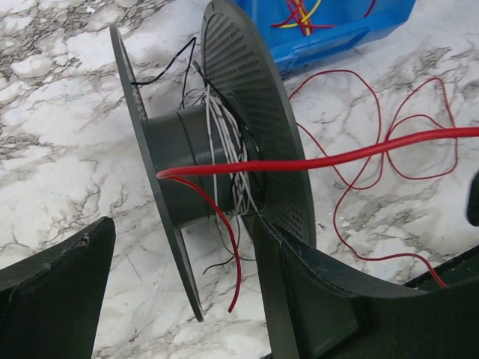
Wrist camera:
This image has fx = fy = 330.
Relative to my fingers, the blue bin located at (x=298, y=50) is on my right.
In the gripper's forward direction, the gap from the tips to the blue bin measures 8 in.
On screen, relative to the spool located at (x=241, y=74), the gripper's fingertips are lower.
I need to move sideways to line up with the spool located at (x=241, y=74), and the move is 1 in to the right.
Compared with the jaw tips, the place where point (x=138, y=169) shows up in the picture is higher.
